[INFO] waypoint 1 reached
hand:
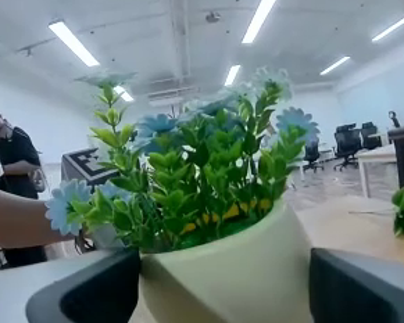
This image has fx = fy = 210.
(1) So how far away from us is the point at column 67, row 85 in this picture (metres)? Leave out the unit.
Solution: 4.31
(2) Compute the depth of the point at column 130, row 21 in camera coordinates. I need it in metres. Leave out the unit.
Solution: 2.95
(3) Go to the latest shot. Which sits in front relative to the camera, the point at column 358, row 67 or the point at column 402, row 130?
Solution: point at column 402, row 130
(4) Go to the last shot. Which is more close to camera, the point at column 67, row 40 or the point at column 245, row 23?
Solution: point at column 67, row 40
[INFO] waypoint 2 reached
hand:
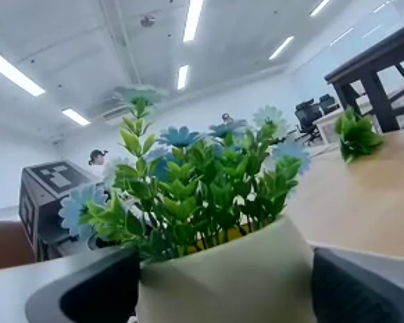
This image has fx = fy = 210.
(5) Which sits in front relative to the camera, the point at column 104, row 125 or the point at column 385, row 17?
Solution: point at column 385, row 17
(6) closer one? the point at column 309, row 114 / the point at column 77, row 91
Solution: point at column 77, row 91
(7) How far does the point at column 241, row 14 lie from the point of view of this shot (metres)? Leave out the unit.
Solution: 3.94
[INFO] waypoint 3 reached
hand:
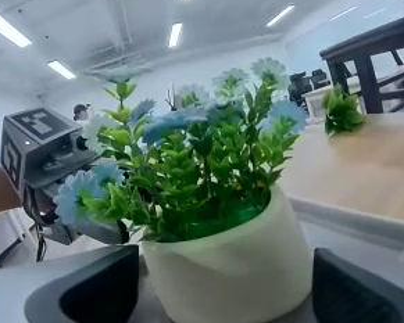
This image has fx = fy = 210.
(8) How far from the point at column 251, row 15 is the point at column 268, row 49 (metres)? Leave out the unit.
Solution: 1.13
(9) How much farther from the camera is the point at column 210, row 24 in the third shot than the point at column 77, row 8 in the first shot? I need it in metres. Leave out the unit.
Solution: 3.02
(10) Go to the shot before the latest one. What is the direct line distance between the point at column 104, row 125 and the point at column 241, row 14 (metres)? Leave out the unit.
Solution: 4.63
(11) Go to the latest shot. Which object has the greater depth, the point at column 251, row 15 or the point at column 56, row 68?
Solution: point at column 251, row 15
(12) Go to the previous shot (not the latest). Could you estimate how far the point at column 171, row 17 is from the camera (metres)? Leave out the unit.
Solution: 3.39
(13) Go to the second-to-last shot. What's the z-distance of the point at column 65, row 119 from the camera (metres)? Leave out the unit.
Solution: 5.11
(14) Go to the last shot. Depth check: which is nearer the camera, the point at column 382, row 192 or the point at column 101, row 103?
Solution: point at column 382, row 192
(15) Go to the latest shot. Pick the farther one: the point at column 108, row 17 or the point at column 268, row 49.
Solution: point at column 268, row 49
